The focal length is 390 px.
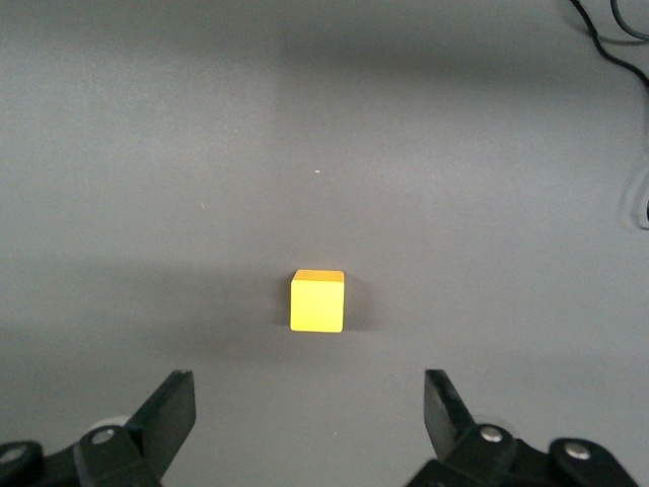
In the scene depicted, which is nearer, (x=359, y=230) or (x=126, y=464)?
(x=126, y=464)

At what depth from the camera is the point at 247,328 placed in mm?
427

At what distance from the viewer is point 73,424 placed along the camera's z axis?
44.8 cm

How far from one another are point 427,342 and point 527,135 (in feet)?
0.78

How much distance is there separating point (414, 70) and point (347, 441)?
40.6 centimetres

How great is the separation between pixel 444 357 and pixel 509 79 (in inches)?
11.57

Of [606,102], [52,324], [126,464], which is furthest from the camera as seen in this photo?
[52,324]

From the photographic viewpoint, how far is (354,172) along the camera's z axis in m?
0.40

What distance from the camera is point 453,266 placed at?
41.2cm

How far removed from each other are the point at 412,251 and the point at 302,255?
0.376ft

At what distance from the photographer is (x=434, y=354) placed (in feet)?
1.40

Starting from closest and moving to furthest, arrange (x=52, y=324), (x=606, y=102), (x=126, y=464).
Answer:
(x=126, y=464) < (x=606, y=102) < (x=52, y=324)

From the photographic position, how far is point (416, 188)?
40.1 cm

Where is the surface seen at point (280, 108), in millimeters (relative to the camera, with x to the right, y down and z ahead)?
(-47, -137, 391)

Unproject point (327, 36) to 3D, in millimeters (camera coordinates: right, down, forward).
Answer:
(0, -204, 380)

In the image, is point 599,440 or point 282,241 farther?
point 599,440

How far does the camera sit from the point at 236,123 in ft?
1.29

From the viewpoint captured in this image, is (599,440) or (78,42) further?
(599,440)

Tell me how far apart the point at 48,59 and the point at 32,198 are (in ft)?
0.46

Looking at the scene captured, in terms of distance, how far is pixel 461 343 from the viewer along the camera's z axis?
425 millimetres

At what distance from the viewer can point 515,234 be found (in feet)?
1.33

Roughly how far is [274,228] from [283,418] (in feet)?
0.71

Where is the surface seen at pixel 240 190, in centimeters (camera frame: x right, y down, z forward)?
(-8.9, -5.6, 40.4)
